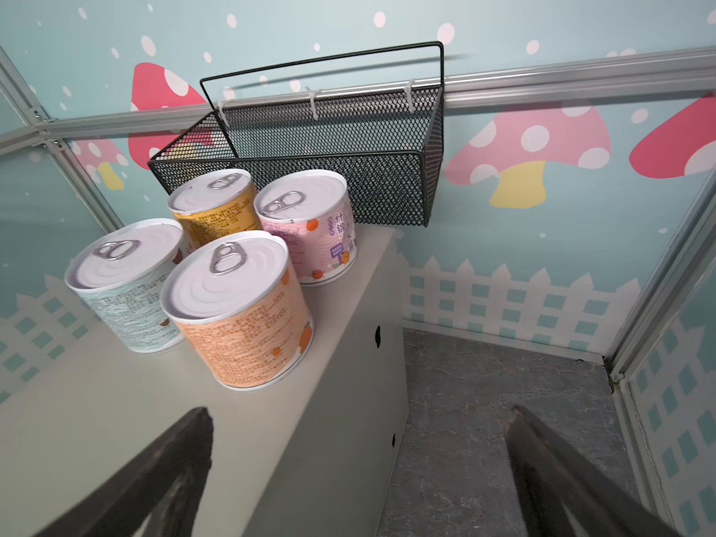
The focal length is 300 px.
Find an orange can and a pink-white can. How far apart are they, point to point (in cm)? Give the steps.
Orange can: at (232, 300), depth ≈ 16.0 cm
Pink-white can: at (304, 211), depth ≈ 22.0 cm
Difference in the image plane ≈ 6.0 cm
Depth difference = 22.0 - 16.0 = 6.0 cm
Straight-line distance = √(difference in the image plane² + depth difference²) = √(6.0² + 6.0²) = 8.5 cm
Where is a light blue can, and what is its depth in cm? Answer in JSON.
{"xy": [119, 273], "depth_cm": 19.8}
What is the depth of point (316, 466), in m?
0.195
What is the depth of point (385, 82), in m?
0.414
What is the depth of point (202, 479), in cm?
9.0
